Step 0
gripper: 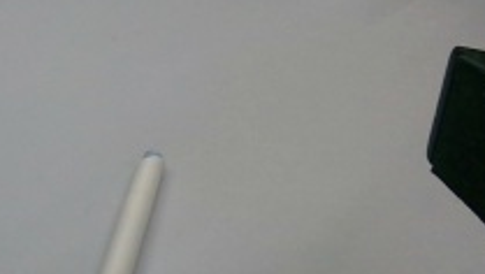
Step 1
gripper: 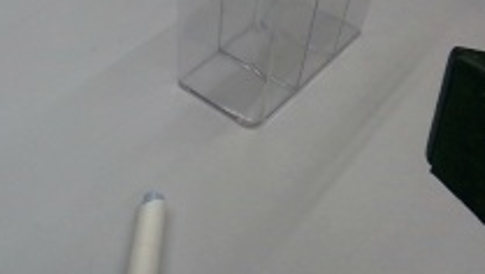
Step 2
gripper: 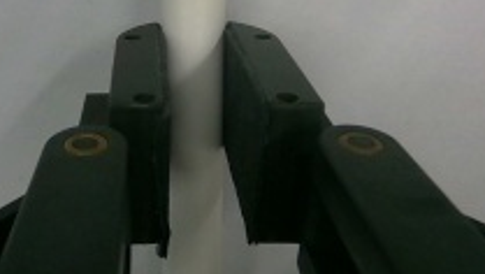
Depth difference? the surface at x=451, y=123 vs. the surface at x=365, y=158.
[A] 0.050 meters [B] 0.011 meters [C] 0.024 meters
A
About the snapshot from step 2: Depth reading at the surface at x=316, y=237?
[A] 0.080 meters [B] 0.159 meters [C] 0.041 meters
A
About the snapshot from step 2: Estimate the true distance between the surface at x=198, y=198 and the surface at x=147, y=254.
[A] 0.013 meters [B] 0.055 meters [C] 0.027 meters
C
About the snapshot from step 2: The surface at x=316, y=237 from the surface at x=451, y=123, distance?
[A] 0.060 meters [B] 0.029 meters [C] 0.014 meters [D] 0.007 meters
A
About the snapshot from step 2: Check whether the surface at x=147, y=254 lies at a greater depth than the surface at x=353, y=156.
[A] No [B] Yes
B
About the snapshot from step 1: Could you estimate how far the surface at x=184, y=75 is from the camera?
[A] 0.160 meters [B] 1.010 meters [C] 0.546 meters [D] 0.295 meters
D
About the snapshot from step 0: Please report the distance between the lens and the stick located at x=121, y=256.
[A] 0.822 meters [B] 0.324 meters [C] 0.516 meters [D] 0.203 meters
D
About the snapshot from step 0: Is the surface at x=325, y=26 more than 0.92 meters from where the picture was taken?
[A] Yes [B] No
B
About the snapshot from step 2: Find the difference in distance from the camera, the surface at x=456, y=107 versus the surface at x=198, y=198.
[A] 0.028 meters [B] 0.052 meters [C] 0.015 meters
A
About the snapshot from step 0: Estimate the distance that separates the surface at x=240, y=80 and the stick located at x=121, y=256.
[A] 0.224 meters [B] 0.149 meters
B
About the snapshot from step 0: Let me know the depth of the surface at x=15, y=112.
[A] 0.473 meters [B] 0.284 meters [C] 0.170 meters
B
